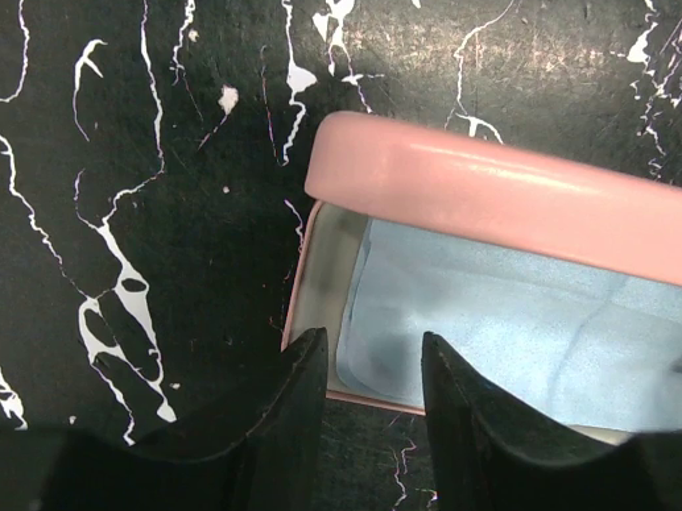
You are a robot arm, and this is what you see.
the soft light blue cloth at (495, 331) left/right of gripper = right
